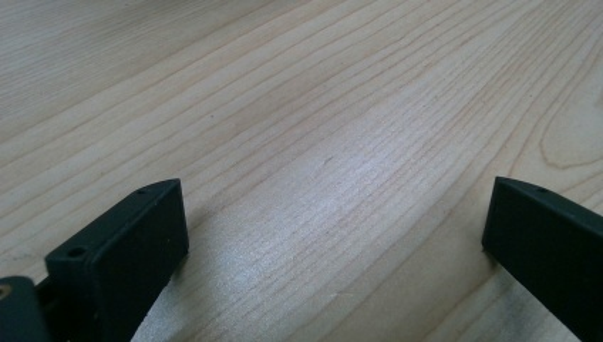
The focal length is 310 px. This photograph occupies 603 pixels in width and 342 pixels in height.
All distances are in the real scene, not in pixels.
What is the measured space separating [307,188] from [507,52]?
0.103 meters

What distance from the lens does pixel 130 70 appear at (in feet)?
0.401

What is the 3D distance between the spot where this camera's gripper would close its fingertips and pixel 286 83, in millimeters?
44

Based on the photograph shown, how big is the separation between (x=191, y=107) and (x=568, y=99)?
5.56 inches

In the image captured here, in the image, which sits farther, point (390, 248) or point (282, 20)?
point (282, 20)

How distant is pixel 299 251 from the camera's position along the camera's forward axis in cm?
9.1

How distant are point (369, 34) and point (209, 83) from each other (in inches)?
2.73

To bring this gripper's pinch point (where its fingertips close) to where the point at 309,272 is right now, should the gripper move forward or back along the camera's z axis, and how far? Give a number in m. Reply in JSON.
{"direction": "back", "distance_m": 0.026}

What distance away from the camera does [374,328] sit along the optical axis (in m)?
0.082

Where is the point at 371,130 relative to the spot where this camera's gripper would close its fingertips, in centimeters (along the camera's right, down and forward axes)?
(1.5, -2.2, -0.4)

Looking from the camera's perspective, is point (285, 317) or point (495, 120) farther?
point (495, 120)

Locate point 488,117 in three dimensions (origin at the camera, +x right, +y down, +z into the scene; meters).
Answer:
(0.068, -0.020, 0.112)

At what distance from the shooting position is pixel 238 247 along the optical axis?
91 mm

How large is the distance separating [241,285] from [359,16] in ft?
0.393

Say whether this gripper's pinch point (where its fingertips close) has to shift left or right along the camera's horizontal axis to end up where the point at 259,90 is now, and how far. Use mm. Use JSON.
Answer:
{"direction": "left", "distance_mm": 26}

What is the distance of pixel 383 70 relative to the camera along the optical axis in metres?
0.122

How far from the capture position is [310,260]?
9.0 cm

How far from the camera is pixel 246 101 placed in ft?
0.378

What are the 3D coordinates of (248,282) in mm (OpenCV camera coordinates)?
(-15, 31, 87)

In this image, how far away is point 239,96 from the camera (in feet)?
0.382

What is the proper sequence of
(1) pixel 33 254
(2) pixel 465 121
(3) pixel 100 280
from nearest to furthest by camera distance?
(3) pixel 100 280 < (1) pixel 33 254 < (2) pixel 465 121

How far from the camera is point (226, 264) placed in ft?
0.292

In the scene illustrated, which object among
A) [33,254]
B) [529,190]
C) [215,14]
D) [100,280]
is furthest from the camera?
[215,14]

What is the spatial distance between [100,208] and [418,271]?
3.89 inches

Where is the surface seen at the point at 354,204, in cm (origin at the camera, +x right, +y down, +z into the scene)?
(1.7, 1.0, 9.7)

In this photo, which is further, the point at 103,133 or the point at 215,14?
the point at 215,14

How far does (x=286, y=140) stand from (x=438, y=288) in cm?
6.5
